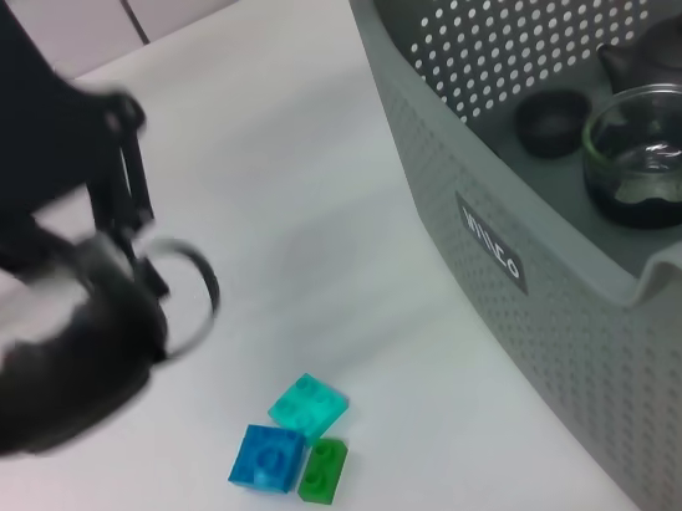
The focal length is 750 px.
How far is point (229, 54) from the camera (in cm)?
68.5
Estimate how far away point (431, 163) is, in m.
0.354
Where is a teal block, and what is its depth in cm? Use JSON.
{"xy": [309, 404], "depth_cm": 40.3}
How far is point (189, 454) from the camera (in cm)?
41.6
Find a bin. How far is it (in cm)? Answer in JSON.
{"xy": [541, 299], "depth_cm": 29.0}
